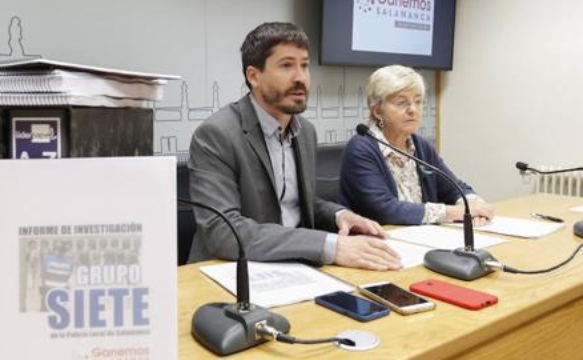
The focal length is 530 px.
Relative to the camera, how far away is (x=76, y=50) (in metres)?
2.26

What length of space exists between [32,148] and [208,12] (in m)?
2.28

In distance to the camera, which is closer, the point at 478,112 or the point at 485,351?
the point at 485,351

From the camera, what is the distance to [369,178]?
1.91m

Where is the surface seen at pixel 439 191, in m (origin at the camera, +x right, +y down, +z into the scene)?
(0.62, 0.05, 2.24)

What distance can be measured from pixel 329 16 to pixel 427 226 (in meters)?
1.71

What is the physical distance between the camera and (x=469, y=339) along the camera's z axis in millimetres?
829

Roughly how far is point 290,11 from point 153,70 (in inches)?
36.7

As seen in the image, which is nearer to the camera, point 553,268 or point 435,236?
point 553,268

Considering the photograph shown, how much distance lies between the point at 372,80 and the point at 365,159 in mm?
369

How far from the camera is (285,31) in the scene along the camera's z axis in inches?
66.3

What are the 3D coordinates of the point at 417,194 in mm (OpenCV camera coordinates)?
(500, 54, 2130)

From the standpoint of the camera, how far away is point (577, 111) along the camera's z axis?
3115 millimetres

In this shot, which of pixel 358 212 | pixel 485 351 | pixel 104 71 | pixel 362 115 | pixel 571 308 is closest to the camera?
pixel 104 71

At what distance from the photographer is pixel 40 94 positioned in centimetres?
52

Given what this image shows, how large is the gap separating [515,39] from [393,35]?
782 millimetres

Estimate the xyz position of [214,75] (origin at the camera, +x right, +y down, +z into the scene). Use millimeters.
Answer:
(-395, -540, 2717)

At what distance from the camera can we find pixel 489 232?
1526 mm

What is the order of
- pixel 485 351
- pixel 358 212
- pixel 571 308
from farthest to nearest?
pixel 358 212 → pixel 571 308 → pixel 485 351

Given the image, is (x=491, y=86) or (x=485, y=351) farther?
(x=491, y=86)

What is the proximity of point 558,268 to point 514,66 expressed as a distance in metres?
2.56

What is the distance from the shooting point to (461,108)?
3.73 metres

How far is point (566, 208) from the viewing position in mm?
1923
